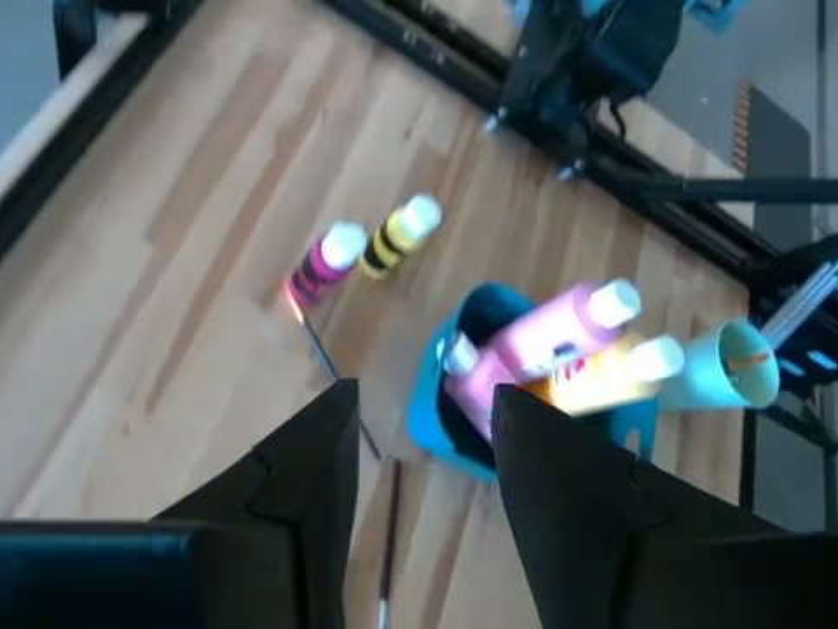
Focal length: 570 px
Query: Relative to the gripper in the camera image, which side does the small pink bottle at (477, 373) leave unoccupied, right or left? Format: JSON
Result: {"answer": "left"}
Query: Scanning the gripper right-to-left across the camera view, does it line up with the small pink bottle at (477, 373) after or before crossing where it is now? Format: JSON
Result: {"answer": "before"}
